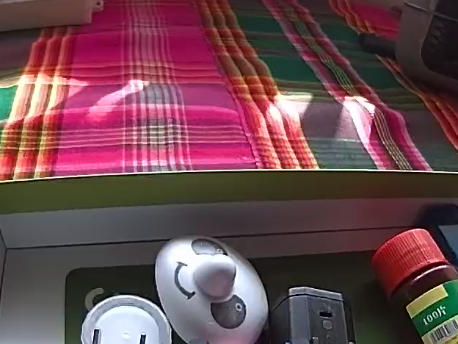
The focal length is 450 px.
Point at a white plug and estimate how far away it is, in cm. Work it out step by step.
Pixel: (125, 337)
Edge pixels: (80, 334), (171, 343)
Span in the image = sqrt((171 - 80)^2 + (343 - 334)^2) = 91 px
True span: about 2.8 cm
Distance = focal length * true span / span in the image = 450 * 2.8 / 91 = 13.8 cm
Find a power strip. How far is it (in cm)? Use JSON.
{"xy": [13, 12], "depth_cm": 27.5}
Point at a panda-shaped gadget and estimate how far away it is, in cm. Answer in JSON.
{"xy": [209, 289], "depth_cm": 14.0}
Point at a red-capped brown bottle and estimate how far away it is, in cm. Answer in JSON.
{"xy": [440, 311], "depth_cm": 14.3}
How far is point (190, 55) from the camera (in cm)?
29.2
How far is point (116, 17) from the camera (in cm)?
31.9
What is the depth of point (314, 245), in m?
0.19
